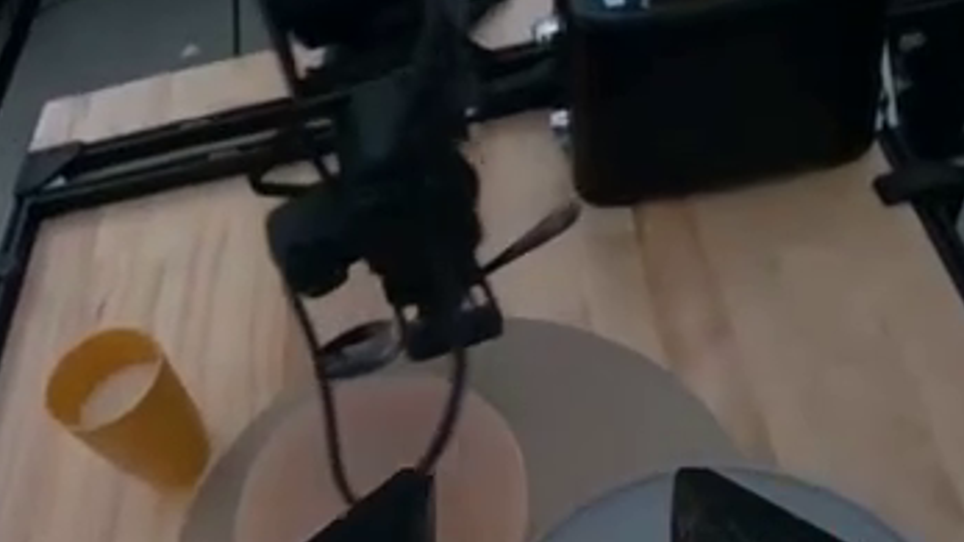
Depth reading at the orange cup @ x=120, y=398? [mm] 590 mm
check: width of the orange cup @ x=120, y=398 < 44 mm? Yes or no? No
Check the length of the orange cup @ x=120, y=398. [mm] 115 mm
